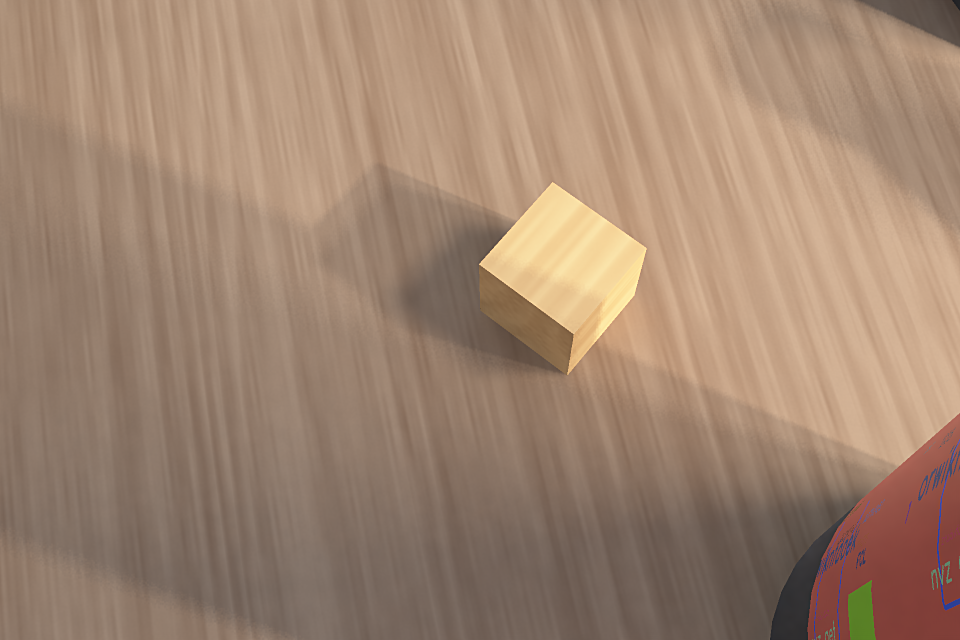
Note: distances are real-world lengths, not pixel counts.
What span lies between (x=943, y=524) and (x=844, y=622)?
0.06 m

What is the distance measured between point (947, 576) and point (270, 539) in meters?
0.18

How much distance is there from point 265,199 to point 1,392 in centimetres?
8.6

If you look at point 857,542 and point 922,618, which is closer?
point 922,618

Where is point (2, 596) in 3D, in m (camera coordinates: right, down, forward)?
(-0.116, 0.067, 0.299)

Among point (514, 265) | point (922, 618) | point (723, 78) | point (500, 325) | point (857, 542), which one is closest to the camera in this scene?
point (922, 618)

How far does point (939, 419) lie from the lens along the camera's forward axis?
31.3 cm

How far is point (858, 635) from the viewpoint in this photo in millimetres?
218

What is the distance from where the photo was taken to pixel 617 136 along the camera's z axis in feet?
1.14

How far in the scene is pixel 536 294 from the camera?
296 mm

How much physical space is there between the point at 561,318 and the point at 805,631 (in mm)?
90

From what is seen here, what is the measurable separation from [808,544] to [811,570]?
0.115ft

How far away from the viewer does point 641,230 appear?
1.098 ft

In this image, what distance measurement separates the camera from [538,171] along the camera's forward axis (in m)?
0.34

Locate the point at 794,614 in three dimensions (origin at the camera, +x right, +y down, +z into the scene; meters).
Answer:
(0.069, 0.065, 0.271)

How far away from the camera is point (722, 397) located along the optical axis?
0.32 m

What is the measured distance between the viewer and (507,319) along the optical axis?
317 millimetres

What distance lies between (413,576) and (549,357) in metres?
0.07

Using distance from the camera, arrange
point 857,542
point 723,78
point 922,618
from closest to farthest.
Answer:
point 922,618 → point 857,542 → point 723,78

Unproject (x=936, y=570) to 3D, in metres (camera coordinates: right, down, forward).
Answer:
(0.067, 0.037, 0.180)

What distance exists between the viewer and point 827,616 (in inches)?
9.43

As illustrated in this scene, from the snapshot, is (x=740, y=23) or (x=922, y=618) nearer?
(x=922, y=618)
